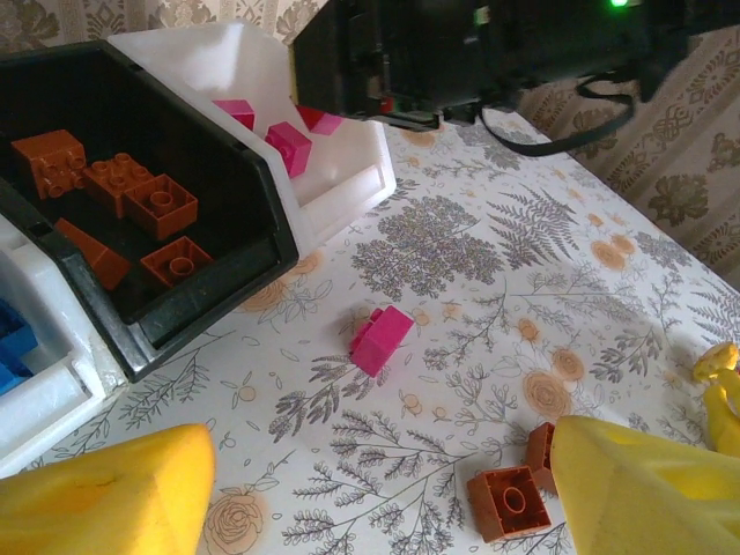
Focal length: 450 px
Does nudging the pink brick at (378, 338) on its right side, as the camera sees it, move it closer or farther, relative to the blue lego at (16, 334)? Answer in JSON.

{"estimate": "closer"}

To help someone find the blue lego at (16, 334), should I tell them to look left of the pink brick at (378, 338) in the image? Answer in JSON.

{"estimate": "yes"}

